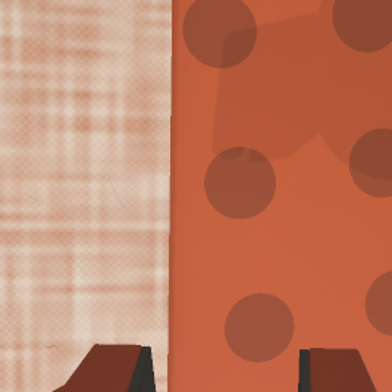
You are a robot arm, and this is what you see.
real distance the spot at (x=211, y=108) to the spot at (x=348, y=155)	42 mm
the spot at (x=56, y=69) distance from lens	157 mm
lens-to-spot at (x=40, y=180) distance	159 mm
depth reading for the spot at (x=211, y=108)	162 mm
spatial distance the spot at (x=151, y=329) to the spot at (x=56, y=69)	74 mm
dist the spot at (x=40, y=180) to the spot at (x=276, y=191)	64 mm
